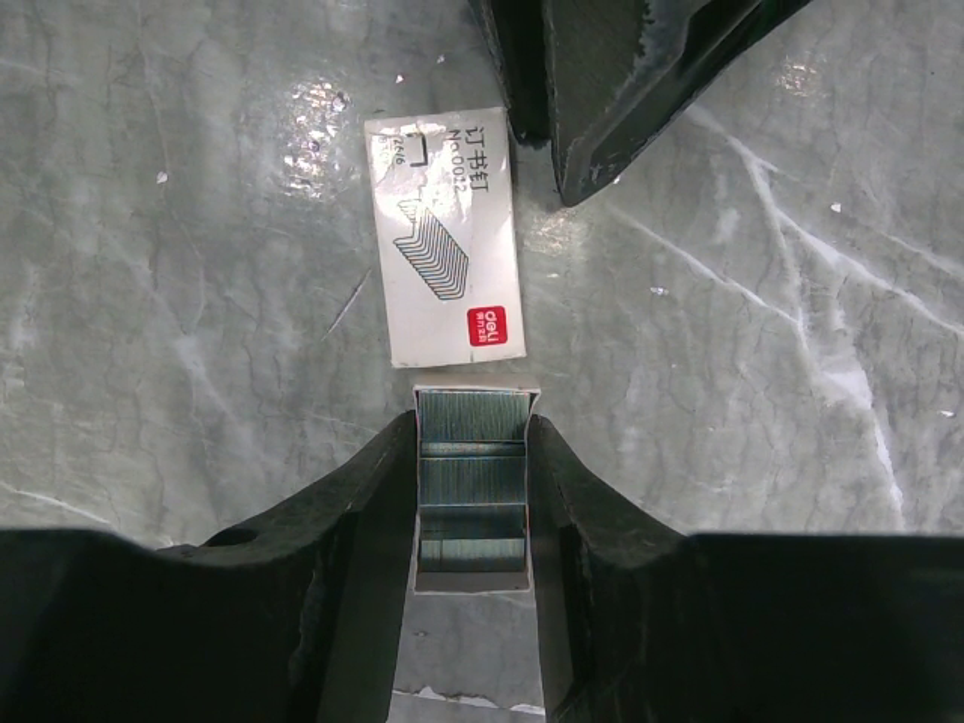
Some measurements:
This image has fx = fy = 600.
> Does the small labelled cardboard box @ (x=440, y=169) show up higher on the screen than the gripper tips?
Yes.
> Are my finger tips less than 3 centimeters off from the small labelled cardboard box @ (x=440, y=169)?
no
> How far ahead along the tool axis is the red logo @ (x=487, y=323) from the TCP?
Close to 0.4 inches.
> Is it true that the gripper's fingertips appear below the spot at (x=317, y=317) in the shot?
Yes.
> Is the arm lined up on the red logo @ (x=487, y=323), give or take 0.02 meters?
no
